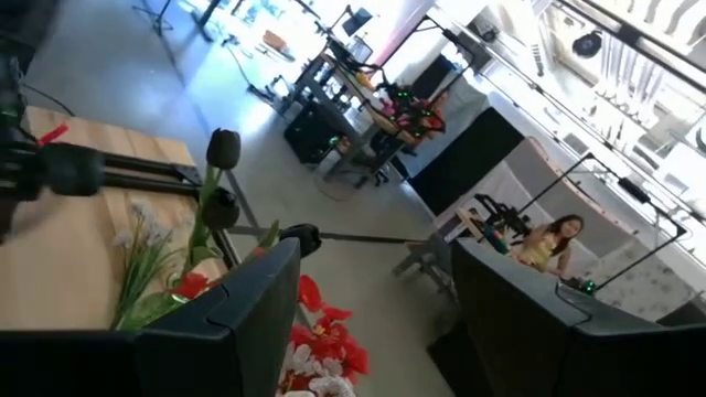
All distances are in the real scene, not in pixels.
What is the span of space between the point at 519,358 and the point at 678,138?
477.8 centimetres

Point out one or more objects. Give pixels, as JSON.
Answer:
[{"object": "person", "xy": [546, 243]}]

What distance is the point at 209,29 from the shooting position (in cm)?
424.5

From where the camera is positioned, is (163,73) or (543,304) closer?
(543,304)

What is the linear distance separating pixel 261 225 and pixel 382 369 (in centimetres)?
118.0

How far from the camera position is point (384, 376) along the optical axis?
2160 millimetres

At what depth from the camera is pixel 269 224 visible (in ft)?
7.978

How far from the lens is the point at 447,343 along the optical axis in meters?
2.617

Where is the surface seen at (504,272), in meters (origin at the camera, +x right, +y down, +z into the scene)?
(0.035, 0.018, 0.081)

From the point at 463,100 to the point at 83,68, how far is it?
4.192 m

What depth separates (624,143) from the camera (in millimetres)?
4012

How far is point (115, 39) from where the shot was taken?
2.723 metres

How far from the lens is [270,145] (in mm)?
3316

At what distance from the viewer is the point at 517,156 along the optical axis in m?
4.563

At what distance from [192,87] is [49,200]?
2804 mm

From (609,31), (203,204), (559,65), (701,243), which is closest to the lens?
(203,204)

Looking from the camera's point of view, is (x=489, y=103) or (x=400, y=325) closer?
(x=400, y=325)

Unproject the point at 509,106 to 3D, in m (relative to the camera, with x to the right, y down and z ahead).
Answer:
(2.082, -1.164, 4.708)
